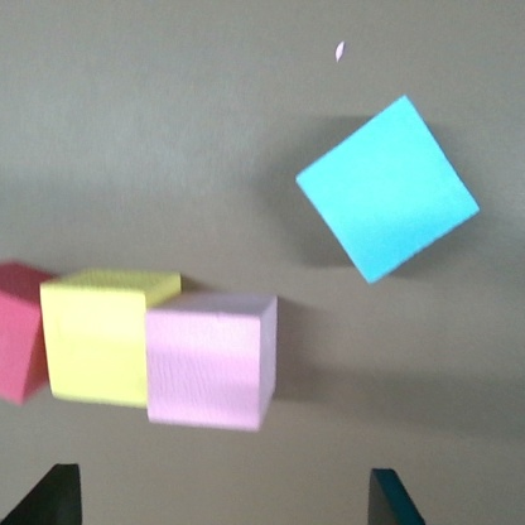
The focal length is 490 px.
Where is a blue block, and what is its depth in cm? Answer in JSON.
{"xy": [388, 187], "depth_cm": 22.1}
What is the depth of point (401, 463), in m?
0.31
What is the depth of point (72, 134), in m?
0.30
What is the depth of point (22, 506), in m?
0.12
